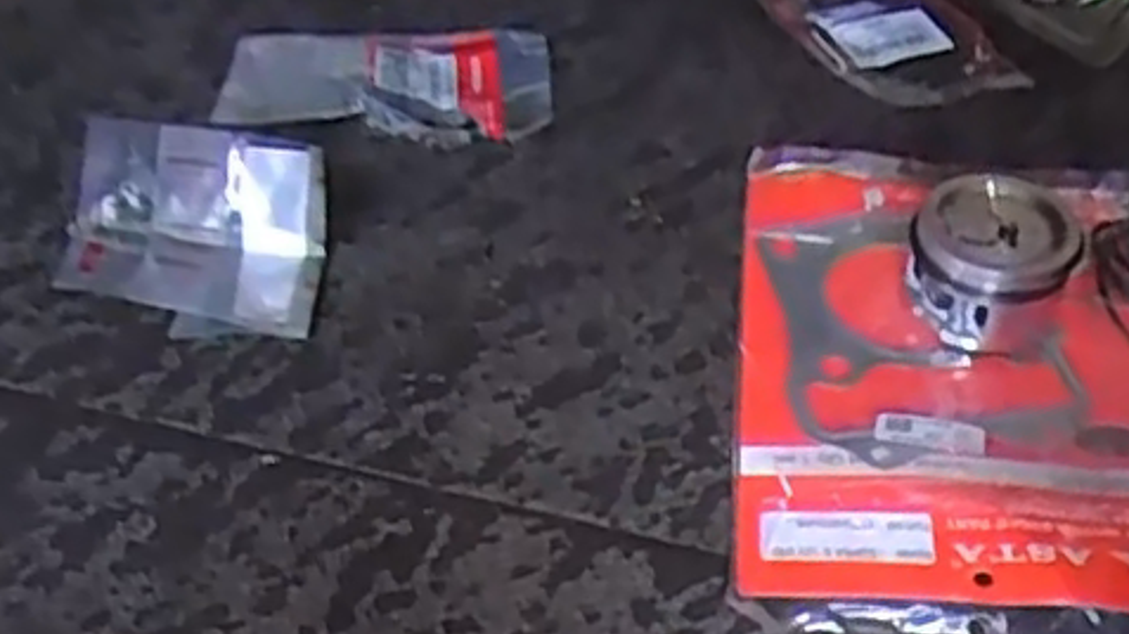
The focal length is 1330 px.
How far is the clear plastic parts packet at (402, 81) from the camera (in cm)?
52.4
